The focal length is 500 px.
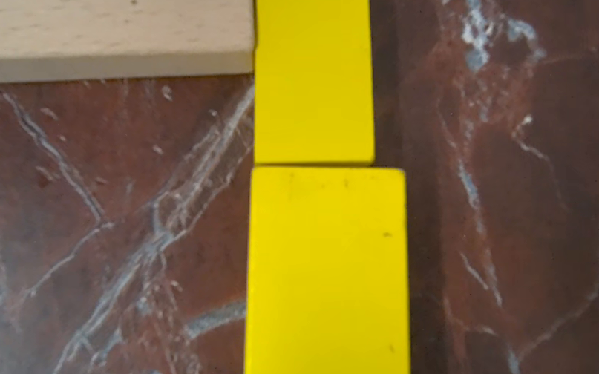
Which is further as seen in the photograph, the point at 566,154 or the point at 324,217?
the point at 566,154

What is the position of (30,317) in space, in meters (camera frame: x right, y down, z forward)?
(-0.054, 0.024, 0.105)

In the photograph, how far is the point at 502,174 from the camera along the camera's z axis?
0.12 meters

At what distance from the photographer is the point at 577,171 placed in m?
0.12

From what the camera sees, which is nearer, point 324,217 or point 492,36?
point 324,217

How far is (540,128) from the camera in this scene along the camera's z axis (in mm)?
117

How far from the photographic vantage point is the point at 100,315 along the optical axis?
0.348 feet

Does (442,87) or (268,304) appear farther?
(442,87)

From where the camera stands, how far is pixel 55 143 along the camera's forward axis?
0.362 ft

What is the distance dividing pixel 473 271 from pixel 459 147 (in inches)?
1.05

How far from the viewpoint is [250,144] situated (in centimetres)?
11.3

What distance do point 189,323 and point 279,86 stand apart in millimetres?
49

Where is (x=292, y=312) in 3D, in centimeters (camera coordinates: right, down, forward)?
(-0.1, 2.1, 9.3)

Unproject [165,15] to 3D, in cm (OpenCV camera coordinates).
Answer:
(-2.7, -3.2, 10.0)

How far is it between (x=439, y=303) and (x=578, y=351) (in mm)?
33

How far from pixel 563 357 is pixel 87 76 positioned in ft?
0.39

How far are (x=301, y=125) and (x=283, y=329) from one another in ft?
0.12

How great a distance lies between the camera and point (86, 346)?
0.345 ft

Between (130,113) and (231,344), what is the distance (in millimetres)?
52

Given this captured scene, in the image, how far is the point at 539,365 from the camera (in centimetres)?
11.0

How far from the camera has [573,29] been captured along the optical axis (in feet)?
0.40
